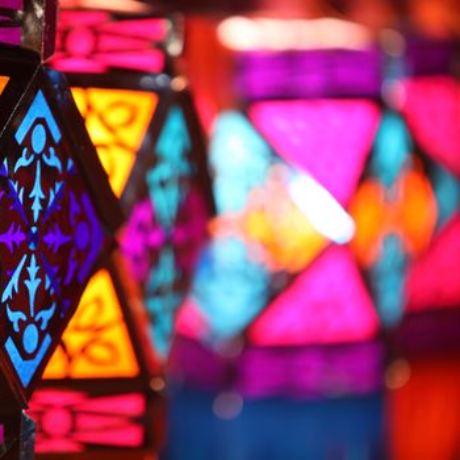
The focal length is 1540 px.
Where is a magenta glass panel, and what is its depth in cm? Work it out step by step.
Location: (308, 74)
Endpoints: (235, 75), (380, 72)
Size in the image = √((380 − 235)² + (75 − 72)²) = 145 px
Real size ≈ 10.5 cm
Distance = focal length × real size / size in the image = 1540 × 10.5 / 145 = 111.5 cm
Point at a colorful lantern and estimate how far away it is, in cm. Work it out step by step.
Location: (143, 146)
Endpoints: (109, 12), (164, 356)
Size in the image = √((164 − 109)² + (356 − 12)²) = 348 px
Real size ≈ 17.0 cm
Distance = focal length × real size / size in the image = 1540 × 17.0 / 348 = 75.2 cm
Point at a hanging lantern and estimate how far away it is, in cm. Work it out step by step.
Location: (292, 214)
Endpoints: (281, 393), (302, 20)
Size in the image = √((302 − 281)² + (393 − 20)²) = 374 px
Real size ≈ 27.7 cm
Distance = focal length × real size / size in the image = 1540 × 27.7 / 374 = 114.1 cm
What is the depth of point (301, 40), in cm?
112.8
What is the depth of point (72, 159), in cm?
67.3
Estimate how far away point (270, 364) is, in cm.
115.5
